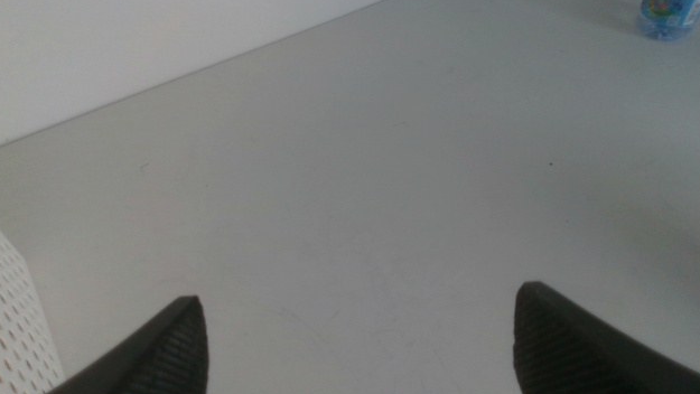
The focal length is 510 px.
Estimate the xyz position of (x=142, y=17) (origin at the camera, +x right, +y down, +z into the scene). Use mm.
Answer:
(-224, -194, 550)

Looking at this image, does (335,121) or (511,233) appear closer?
(511,233)

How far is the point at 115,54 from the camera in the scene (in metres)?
0.563

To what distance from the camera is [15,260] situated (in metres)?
0.442

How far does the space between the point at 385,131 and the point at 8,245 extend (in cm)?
37.0

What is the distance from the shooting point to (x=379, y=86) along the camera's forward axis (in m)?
0.589

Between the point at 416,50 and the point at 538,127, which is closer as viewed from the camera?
the point at 538,127

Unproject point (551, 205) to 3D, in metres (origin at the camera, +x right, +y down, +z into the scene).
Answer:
(0.185, 0.008, 0.468)

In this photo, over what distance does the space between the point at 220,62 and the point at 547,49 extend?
0.399 meters

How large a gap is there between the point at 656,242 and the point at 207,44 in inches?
20.38

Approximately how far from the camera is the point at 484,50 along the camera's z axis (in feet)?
2.023

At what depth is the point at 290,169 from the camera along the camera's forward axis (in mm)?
517

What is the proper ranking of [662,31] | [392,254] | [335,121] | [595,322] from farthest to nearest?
1. [662,31]
2. [335,121]
3. [392,254]
4. [595,322]

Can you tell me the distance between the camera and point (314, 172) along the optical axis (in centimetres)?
51.3

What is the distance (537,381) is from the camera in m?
0.108

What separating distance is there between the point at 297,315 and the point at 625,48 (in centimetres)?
49.0

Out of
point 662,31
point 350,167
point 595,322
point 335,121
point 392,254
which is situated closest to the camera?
point 595,322

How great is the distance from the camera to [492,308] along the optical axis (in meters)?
0.408

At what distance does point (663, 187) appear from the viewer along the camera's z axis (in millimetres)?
472

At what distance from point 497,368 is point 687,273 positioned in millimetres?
183

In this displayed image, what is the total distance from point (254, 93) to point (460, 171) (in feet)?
0.854

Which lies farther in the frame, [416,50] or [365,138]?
[416,50]

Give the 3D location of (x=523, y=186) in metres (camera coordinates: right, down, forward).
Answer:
(0.165, -0.010, 0.484)
